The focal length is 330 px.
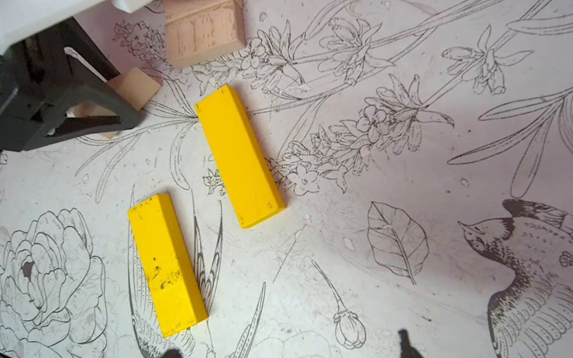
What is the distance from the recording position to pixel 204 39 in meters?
0.243

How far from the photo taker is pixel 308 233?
22.3 cm

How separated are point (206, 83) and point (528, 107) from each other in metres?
0.213

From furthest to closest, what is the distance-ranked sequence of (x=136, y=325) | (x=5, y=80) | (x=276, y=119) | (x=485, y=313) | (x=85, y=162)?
(x=85, y=162), (x=136, y=325), (x=276, y=119), (x=485, y=313), (x=5, y=80)

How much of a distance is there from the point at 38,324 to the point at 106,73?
208 mm

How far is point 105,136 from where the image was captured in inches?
11.02

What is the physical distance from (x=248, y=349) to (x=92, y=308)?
138 millimetres

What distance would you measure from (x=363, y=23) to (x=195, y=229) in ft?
0.590

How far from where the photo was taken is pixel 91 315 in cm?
27.2

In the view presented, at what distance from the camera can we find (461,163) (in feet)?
0.651

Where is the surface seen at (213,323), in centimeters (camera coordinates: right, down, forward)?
(-5.2, 9.6, 23.8)

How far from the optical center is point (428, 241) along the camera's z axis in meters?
0.200

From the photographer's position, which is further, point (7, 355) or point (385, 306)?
point (7, 355)

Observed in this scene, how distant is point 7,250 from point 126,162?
0.149m

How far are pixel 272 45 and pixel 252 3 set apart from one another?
1.45 inches

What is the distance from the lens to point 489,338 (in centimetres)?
18.6

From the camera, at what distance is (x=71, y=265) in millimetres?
283

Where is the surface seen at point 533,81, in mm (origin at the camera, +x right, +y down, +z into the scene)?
(141, -52, 190)

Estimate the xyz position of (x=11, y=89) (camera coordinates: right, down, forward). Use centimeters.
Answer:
(-13.5, -4.1, 16.4)

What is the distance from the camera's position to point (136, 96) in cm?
25.9

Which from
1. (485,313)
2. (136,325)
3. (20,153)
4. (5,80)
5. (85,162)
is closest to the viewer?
(5,80)

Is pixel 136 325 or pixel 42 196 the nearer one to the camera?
pixel 136 325

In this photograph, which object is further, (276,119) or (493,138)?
(276,119)
